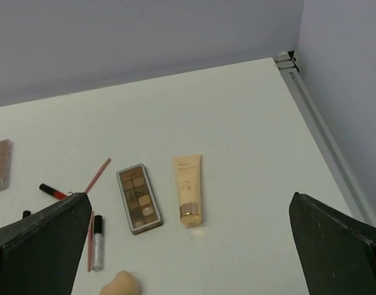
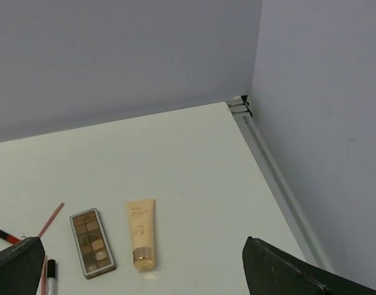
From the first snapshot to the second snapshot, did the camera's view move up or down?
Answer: up
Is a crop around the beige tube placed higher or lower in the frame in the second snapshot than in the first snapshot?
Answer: lower
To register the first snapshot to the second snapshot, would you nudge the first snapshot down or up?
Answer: down
